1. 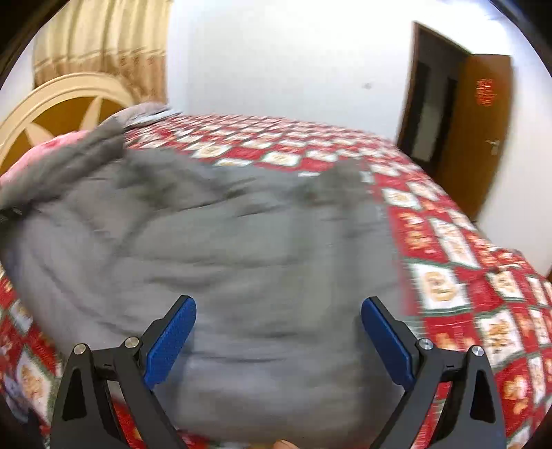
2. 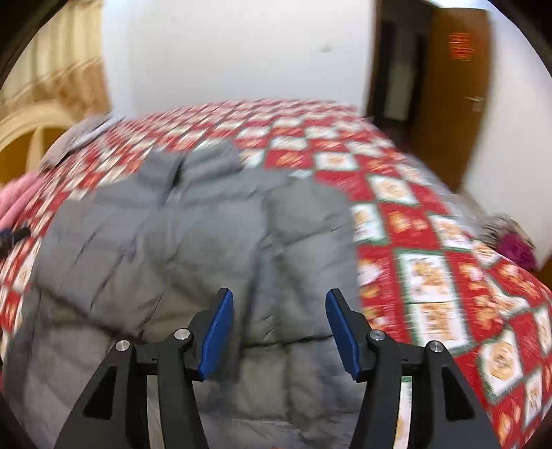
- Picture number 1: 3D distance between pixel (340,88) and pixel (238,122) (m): 1.469
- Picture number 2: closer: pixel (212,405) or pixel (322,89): pixel (212,405)
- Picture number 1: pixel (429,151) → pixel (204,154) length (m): 4.425
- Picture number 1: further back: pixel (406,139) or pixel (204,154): pixel (406,139)
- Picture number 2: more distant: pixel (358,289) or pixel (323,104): pixel (323,104)
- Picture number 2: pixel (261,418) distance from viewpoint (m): 0.110
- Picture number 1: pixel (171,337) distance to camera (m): 0.077
